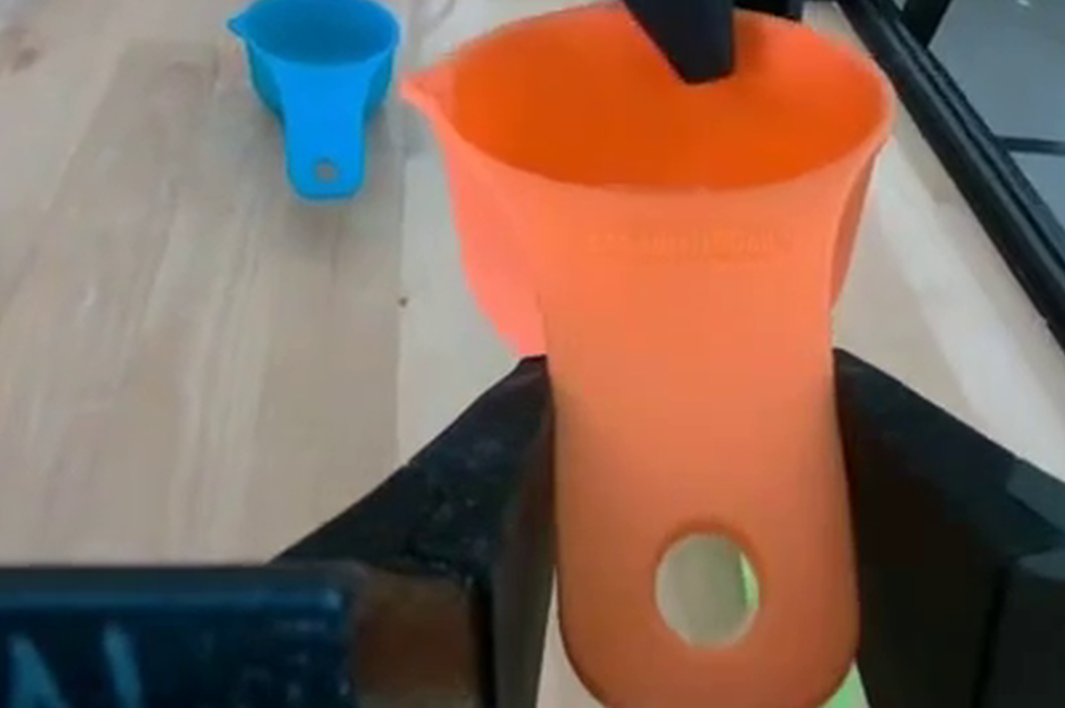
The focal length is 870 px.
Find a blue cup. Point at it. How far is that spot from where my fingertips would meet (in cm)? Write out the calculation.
Where the fingertips would meet: at (671, 390), depth ~ 10.9 cm
Blue cup: at (320, 33), depth ~ 41.8 cm
Ahead = object depth - fingertip depth = 41.8 - 10.9 = 30.9 cm
Right of the fingertips ~ -14.0 cm
Down from the fingertips ~ -12.1 cm
Total distance = sqrt(ahead**2 + right**2 + down**2) = sqrt(30.9**2 + (-14.0)**2 + (-12.1)**2) = 36.0 cm
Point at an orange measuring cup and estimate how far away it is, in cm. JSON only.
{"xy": [698, 235], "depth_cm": 10.0}
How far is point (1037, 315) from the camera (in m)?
0.411
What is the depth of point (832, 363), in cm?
9.9
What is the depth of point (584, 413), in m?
0.097
